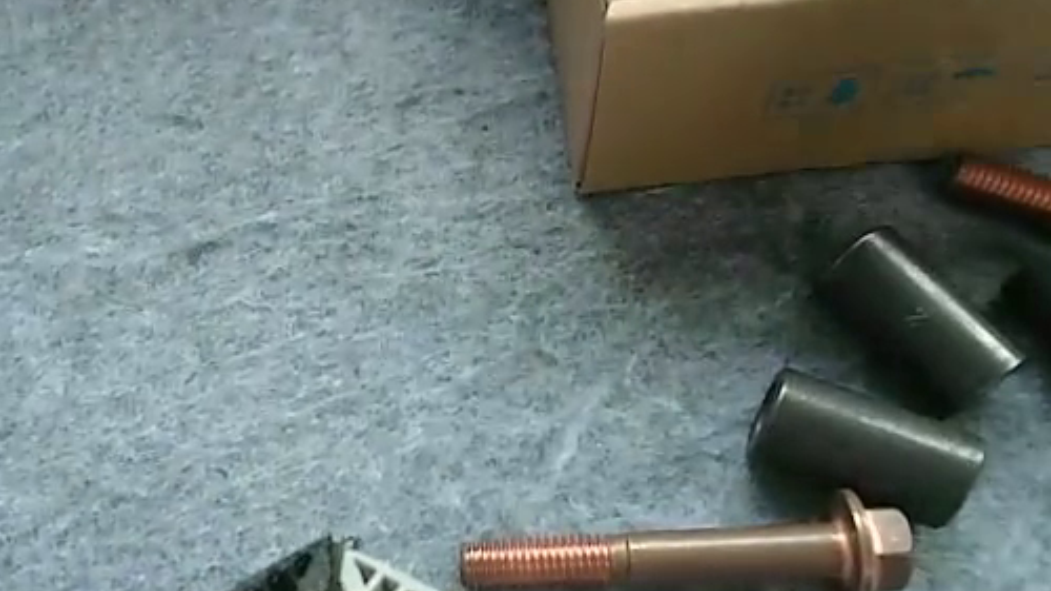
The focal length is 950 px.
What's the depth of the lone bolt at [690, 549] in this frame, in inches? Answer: About 6.4 inches
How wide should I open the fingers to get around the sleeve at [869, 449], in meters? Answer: About 0.017 meters
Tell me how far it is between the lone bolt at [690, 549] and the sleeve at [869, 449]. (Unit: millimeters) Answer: About 34 millimeters
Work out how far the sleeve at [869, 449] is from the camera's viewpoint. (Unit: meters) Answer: About 0.161 meters
